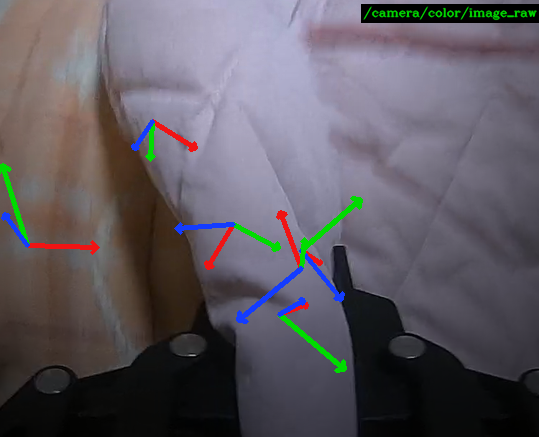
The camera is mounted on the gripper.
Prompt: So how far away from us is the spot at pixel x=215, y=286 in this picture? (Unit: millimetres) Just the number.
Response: 90

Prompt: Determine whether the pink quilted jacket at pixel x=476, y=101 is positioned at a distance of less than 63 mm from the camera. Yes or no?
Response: No

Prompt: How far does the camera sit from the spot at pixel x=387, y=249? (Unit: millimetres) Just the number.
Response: 134

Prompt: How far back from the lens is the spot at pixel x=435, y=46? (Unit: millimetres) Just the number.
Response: 167

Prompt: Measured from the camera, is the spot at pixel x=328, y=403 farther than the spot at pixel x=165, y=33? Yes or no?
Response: No

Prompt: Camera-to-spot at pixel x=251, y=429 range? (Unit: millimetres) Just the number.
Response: 69

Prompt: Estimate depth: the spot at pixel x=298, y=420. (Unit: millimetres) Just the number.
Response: 69

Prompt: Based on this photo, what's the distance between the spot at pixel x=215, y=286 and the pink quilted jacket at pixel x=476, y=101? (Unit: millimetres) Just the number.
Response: 127

